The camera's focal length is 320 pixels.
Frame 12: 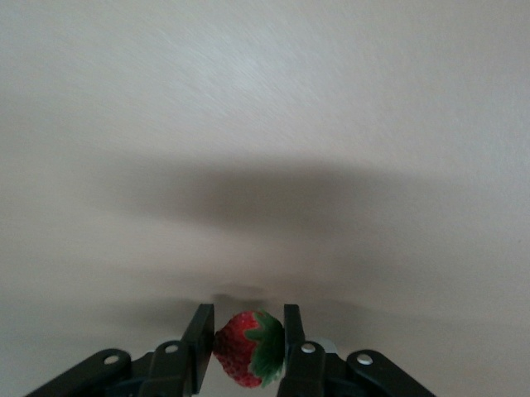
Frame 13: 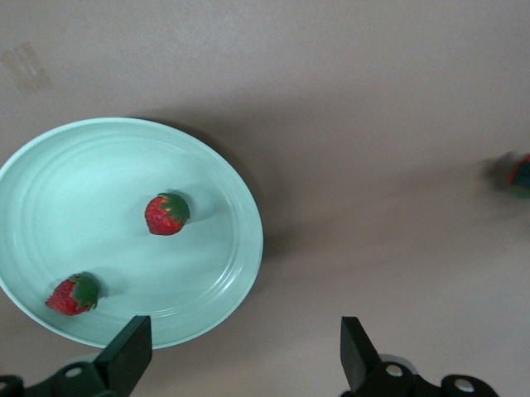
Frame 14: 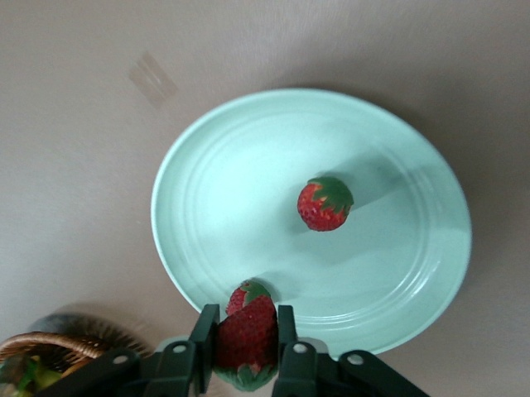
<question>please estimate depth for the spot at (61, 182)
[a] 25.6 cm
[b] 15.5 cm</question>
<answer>a</answer>
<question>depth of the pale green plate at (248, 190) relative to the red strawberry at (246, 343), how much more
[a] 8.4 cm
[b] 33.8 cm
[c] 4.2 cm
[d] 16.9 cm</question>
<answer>a</answer>
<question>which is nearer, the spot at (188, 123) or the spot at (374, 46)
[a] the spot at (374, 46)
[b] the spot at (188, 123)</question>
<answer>a</answer>
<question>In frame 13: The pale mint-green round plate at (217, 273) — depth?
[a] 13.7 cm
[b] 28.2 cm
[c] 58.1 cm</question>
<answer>b</answer>
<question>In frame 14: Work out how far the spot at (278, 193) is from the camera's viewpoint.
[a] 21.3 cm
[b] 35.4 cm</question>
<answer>a</answer>
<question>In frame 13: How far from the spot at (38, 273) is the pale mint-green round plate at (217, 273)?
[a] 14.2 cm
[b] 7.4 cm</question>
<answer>a</answer>
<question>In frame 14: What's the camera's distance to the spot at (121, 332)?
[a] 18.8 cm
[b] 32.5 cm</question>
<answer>b</answer>
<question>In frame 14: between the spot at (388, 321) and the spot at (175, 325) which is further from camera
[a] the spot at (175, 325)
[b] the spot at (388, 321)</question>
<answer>a</answer>
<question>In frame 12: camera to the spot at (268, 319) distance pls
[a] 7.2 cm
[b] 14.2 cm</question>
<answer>b</answer>
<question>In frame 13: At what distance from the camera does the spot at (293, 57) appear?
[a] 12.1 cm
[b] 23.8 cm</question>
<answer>b</answer>
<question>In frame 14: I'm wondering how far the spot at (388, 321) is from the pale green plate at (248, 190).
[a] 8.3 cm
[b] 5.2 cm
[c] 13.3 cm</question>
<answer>c</answer>
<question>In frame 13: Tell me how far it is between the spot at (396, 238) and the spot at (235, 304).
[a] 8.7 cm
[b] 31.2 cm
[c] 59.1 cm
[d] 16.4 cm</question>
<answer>d</answer>
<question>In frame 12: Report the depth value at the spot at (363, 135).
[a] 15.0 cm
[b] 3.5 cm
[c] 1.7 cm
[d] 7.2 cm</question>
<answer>a</answer>
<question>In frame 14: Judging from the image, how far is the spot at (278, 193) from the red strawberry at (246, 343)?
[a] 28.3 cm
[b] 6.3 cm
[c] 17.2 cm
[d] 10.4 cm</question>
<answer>d</answer>
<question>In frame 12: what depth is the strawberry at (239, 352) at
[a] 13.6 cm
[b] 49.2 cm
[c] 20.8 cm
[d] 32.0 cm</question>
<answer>a</answer>
